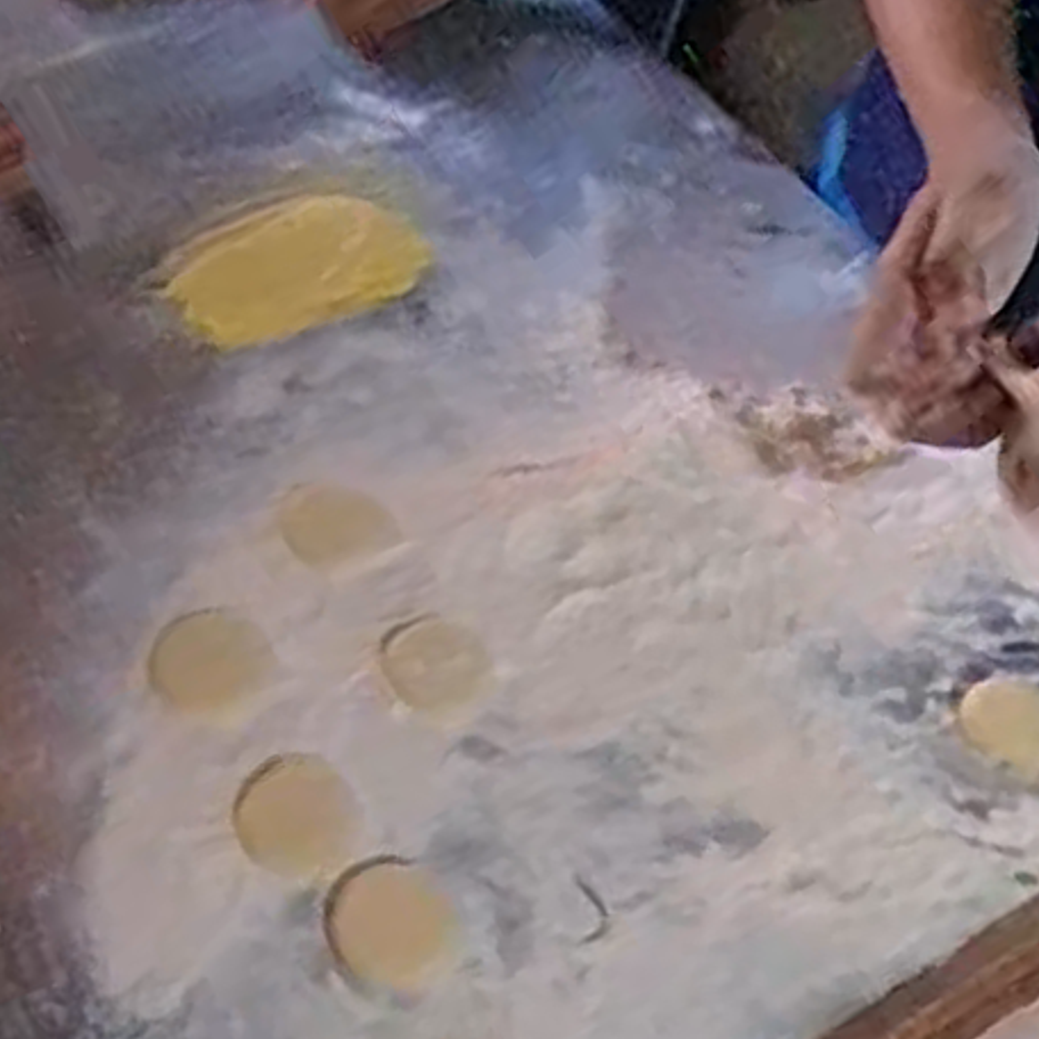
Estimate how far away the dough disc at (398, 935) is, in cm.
60.3
